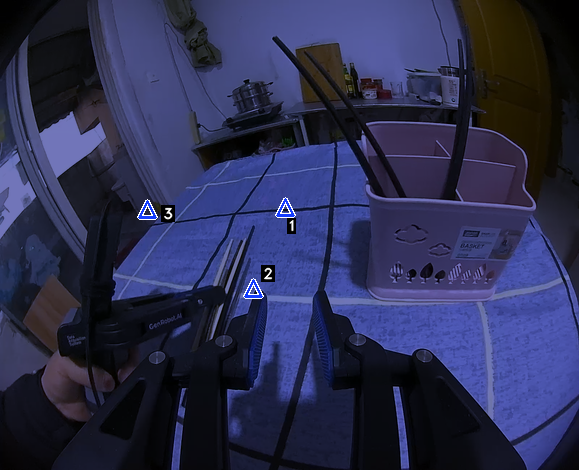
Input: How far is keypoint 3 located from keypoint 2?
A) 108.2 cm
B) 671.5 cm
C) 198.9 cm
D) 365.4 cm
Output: C)
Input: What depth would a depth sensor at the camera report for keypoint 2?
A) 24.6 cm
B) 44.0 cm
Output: A)
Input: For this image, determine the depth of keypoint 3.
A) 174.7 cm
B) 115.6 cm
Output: A)
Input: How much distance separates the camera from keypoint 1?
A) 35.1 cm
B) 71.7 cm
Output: A)
